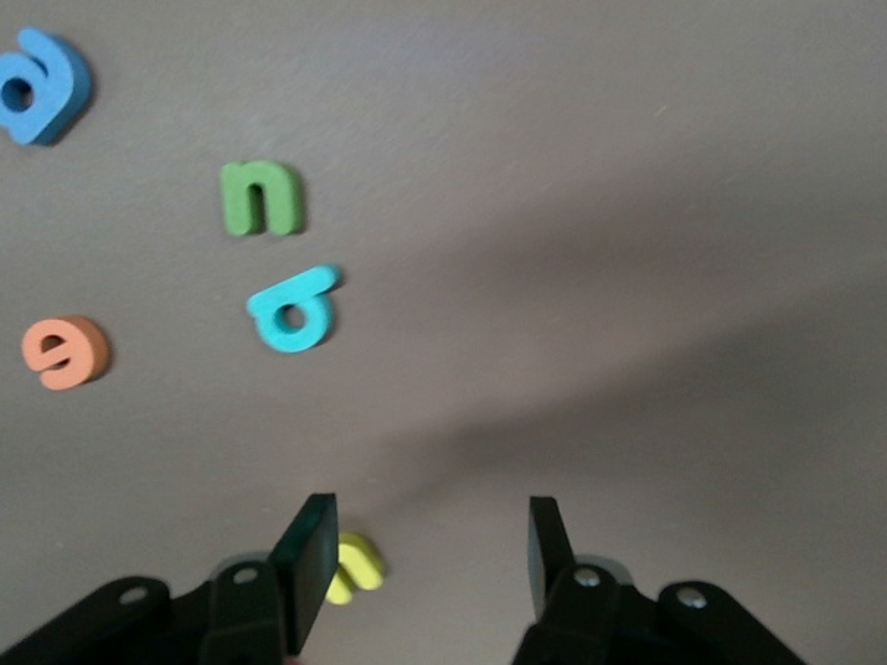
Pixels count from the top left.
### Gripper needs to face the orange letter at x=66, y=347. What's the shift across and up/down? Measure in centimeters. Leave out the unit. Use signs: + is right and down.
[-13.3, -4.5]

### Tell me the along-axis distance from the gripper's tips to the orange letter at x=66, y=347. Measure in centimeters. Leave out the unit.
4.2

